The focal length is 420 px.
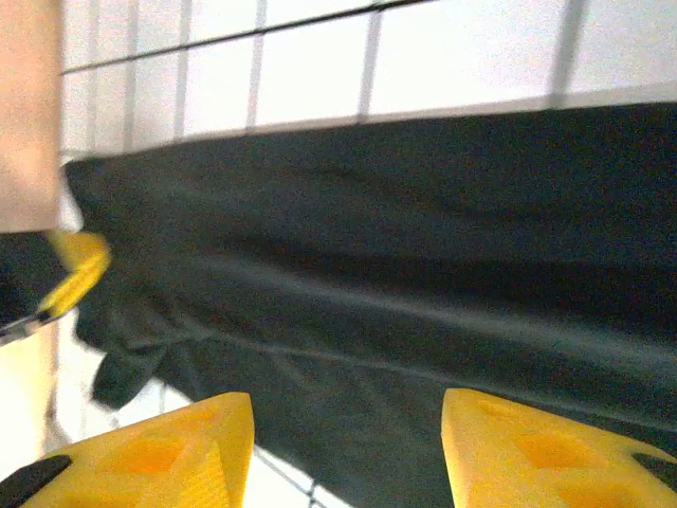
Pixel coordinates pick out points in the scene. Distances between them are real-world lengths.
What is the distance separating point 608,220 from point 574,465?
121 millimetres

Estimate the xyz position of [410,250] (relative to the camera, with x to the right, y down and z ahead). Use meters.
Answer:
(0.037, -0.004, 0.214)

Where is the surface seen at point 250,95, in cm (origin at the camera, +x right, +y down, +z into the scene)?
(-6.2, -11.5, 29.5)

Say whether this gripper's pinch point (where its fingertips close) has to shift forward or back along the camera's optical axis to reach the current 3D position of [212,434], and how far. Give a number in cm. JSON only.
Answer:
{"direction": "back", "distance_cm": 2.3}

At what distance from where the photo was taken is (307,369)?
268mm

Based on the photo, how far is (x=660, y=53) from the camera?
5.81 inches

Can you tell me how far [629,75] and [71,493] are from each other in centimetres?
20.1

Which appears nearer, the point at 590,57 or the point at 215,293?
the point at 590,57

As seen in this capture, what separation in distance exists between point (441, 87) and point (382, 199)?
0.203ft

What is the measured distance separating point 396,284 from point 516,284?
62 mm

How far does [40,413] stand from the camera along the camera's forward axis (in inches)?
25.78

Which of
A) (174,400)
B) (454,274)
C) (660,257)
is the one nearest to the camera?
(660,257)

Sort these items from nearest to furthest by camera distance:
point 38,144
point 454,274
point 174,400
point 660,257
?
point 660,257 < point 454,274 < point 174,400 < point 38,144

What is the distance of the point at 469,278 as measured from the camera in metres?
0.195

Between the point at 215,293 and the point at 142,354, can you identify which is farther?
the point at 142,354

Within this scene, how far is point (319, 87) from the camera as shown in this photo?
252mm

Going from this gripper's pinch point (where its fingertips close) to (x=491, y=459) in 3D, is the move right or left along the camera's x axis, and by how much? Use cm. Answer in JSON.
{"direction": "right", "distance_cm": 2.2}

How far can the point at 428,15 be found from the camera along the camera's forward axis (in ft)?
0.669

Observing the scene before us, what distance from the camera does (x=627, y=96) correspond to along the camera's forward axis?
0.154 metres

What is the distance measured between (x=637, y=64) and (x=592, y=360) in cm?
11.2

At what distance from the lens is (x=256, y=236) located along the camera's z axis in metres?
0.291

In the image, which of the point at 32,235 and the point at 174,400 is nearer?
the point at 32,235

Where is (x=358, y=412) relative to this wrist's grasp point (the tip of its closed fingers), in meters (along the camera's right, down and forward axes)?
(0.009, 0.055, 0.149)

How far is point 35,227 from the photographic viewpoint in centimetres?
59.8

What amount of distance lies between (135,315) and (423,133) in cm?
32.8

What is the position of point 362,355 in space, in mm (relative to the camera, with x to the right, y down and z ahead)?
(14, 55, 238)

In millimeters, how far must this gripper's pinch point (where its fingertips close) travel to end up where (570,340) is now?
119
